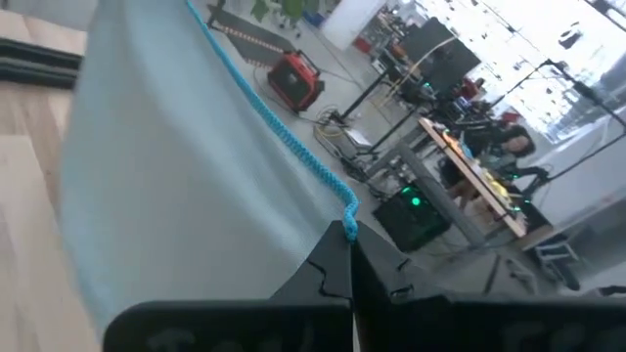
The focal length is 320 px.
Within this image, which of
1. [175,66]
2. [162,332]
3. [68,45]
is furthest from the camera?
[68,45]

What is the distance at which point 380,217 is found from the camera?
2890mm

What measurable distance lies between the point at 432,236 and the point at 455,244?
1.546 ft

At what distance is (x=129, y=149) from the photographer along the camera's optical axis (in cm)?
17.1

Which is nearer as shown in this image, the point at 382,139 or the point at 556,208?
the point at 382,139

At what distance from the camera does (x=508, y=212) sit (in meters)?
2.474

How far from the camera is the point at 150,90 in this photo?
0.176 metres

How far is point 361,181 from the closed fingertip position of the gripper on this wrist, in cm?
309.2

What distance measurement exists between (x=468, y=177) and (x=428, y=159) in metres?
0.725

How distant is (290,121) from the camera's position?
10.026 ft

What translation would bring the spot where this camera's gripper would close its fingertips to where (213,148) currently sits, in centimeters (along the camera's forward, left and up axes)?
(6.3, 6.5, 3.5)

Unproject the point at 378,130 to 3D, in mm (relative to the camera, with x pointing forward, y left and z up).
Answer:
(3893, -767, 581)

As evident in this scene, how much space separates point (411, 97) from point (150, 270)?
3339mm

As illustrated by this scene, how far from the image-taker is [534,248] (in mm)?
4279

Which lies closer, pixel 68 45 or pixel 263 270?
pixel 263 270

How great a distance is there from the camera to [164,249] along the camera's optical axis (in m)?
0.158

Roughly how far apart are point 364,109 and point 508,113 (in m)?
1.858

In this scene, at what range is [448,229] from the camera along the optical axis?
8.963 feet

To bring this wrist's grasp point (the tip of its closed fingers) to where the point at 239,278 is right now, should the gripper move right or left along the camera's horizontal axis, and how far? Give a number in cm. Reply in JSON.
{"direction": "left", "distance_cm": 4.8}

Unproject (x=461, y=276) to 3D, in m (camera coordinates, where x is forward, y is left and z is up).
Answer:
(3.180, -1.467, -0.989)

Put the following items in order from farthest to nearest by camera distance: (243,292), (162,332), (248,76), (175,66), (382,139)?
1. (382,139)
2. (248,76)
3. (175,66)
4. (243,292)
5. (162,332)

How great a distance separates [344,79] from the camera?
14.728 ft

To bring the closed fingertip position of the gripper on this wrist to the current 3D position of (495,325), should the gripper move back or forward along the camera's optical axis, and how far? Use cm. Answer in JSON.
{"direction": "back", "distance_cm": 7.4}

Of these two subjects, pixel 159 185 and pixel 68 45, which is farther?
pixel 68 45

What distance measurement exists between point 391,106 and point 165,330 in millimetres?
4079

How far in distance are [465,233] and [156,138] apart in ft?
9.562

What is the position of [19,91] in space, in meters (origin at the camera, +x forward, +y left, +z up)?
(0.460, 0.433, 0.127)
